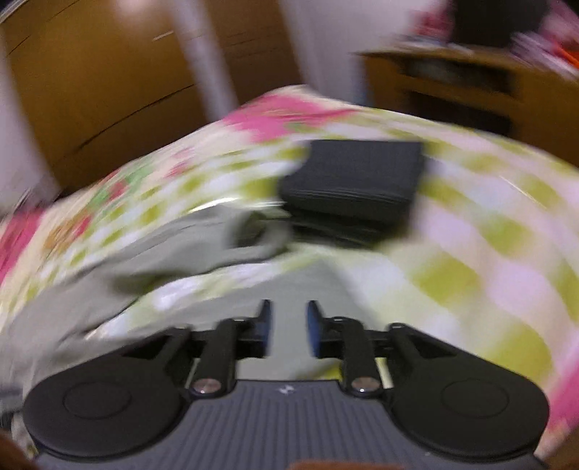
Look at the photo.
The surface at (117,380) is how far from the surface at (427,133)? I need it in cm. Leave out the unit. 61.0
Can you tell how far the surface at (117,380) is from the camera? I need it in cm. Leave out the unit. 5.2
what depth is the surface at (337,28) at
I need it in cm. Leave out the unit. 185.7
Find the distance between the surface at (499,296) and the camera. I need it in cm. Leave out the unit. 17.9
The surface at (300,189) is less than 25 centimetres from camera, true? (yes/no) no
